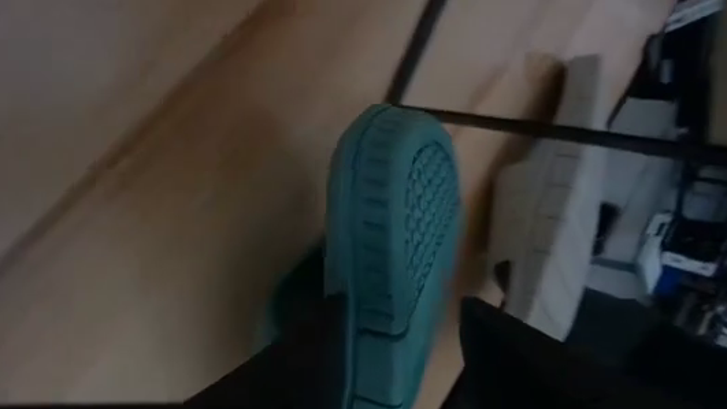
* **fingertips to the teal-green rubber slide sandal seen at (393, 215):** 2.7 cm
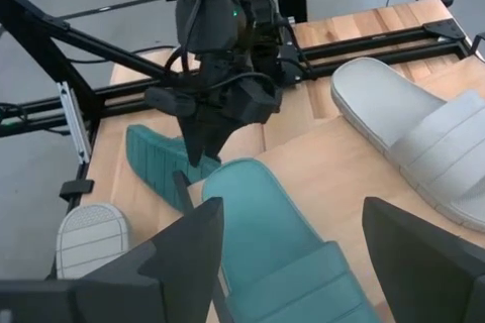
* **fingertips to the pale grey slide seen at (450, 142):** 24.2 cm
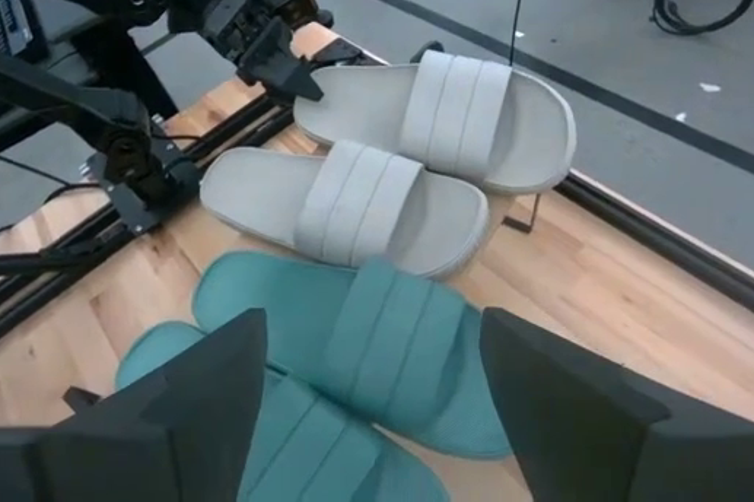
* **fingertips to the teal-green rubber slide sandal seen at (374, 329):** 19.6 cm
